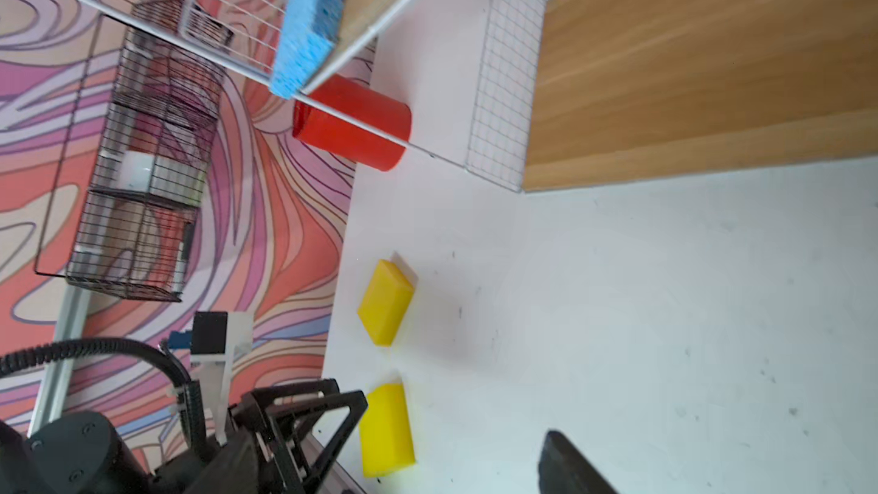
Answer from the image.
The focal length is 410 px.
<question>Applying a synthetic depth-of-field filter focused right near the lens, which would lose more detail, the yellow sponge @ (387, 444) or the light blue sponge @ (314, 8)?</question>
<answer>The yellow sponge.</answer>
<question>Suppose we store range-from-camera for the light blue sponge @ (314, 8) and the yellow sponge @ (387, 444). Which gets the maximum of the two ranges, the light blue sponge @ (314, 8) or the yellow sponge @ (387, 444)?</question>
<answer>The yellow sponge.</answer>
